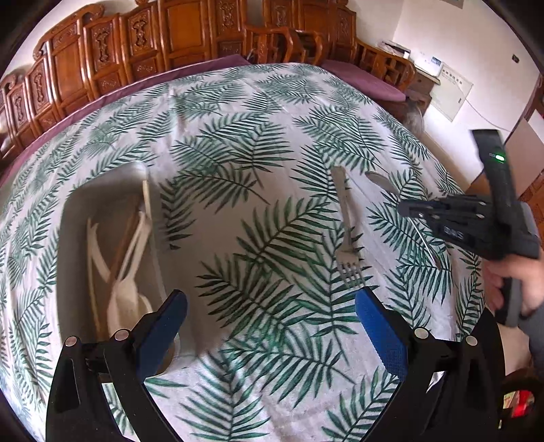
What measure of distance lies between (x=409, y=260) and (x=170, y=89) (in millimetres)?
602

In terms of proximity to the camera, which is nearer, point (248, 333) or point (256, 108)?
point (248, 333)

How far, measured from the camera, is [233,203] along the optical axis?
23.3 centimetres

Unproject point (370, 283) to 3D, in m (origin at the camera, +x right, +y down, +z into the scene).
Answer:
(0.104, 0.055, 0.199)

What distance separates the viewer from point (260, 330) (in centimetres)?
16.9

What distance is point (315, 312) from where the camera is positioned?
181 mm

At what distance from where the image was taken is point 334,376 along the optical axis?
0.150 meters

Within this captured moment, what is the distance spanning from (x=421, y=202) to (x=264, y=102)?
33.5cm

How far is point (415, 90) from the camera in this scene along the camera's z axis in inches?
38.31

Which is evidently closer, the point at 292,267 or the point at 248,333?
the point at 248,333

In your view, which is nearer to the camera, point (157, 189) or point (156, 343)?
point (156, 343)

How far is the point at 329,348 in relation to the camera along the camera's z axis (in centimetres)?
16.4

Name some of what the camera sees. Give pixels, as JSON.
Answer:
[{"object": "white wall panel", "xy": [452, 88]}]

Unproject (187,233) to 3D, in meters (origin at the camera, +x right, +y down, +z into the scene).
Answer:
(-0.089, 0.002, 0.209)

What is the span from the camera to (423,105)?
1.131m

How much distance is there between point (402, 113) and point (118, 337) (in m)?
1.450

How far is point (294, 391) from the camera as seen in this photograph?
143mm

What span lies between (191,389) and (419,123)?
78.61 inches
